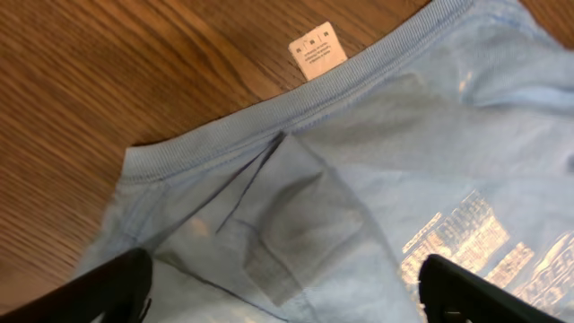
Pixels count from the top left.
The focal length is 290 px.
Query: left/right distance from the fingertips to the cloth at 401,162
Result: 2.7 inches right
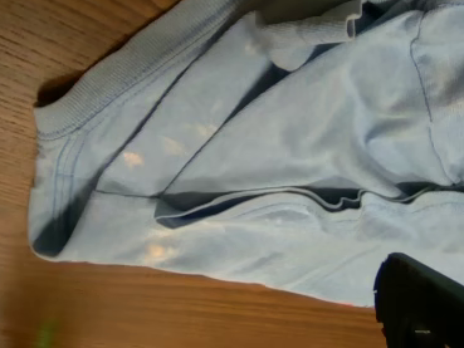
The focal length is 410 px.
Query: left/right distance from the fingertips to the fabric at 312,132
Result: 2.6 inches right
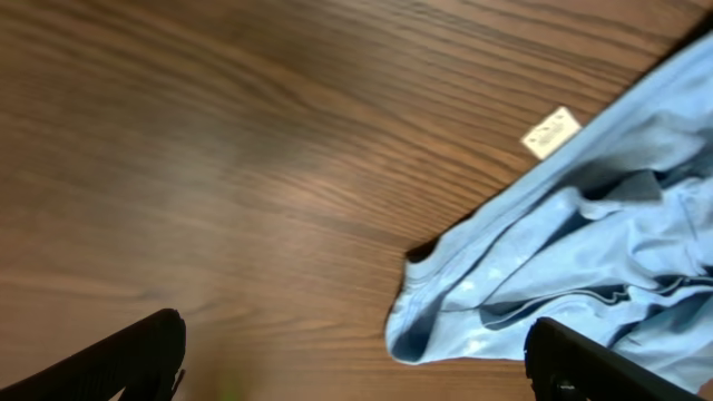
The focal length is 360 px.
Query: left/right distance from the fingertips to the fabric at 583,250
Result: 6.0 inches right
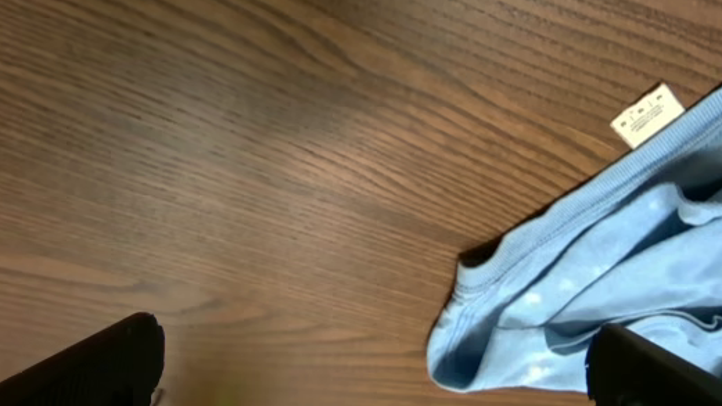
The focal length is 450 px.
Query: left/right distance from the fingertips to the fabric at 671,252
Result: 6.1 inches right
